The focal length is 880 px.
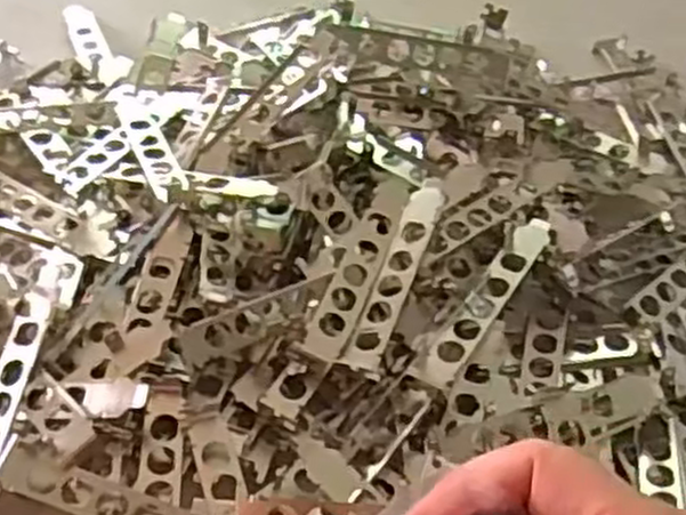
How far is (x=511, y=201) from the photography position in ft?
1.556

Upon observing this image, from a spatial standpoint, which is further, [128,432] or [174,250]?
[174,250]

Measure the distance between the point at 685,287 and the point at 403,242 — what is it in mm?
159

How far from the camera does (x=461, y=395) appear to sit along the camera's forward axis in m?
0.414

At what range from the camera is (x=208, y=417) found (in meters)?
0.393

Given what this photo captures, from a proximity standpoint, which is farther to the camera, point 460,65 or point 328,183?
point 460,65

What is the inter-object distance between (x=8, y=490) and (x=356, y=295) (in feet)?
0.582

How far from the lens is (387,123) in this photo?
529 mm

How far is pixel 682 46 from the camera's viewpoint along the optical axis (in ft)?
2.123

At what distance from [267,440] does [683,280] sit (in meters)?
0.241

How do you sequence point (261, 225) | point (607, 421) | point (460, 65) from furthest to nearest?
point (460, 65) → point (261, 225) → point (607, 421)

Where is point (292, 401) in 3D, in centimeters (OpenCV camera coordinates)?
(-2.3, 6.6, 40.7)

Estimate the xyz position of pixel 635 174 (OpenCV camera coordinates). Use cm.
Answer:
(16.8, -4.8, 51.1)

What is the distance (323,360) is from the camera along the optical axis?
0.414 metres

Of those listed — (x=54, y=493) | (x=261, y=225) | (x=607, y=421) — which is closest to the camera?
(x=54, y=493)

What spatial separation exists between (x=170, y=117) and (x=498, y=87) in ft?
0.633

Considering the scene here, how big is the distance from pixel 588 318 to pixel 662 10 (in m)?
0.327

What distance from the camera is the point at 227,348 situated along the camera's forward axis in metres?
0.416

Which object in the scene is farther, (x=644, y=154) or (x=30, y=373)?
(x=644, y=154)

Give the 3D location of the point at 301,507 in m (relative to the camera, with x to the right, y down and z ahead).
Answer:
(-0.017, 0.104, 0.368)

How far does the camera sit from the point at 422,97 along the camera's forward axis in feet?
1.724

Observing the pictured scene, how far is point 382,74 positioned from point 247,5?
0.516ft

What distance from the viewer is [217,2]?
64.4cm
